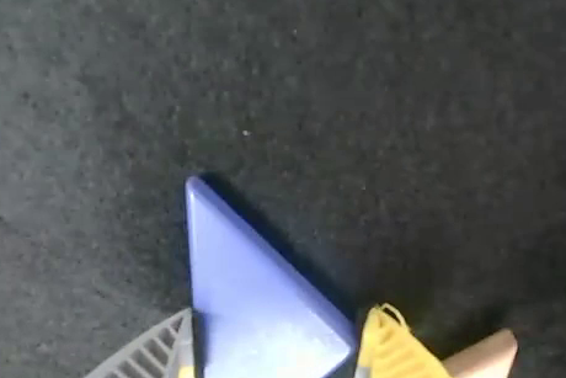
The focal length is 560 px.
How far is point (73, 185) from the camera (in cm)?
10.1
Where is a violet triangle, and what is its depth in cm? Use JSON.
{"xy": [251, 310], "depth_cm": 11.0}
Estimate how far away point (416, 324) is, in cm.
10.8
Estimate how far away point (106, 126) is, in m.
0.096
